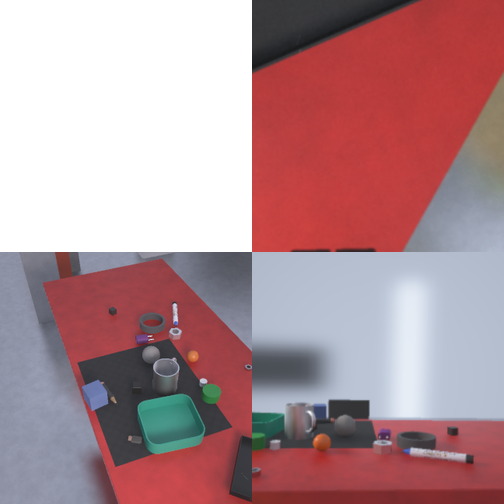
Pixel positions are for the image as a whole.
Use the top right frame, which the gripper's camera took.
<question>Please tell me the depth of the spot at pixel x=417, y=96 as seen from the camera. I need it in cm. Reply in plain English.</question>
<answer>The distance from the camera to the spot at pixel x=417, y=96 is 36.0 cm.</answer>
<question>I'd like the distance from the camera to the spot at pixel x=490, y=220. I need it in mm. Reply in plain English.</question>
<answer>The camera is separated from the spot at pixel x=490, y=220 by 1344 mm.</answer>
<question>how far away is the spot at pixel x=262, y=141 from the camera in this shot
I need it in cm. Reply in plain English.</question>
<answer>From the viewpoint of this photo, the spot at pixel x=262, y=141 is 33.7 cm away.</answer>
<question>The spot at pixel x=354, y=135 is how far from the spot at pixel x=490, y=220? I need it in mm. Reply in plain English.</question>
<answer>Measured in 3D, the distance from the spot at pixel x=490, y=220 to the spot at pixel x=354, y=135 is 1059 mm.</answer>
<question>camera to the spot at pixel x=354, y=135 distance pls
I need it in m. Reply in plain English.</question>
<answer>The estimated depth of the spot at pixel x=354, y=135 from the camera is 0.355 m.</answer>
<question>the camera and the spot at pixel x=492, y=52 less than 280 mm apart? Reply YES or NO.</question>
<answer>NO</answer>
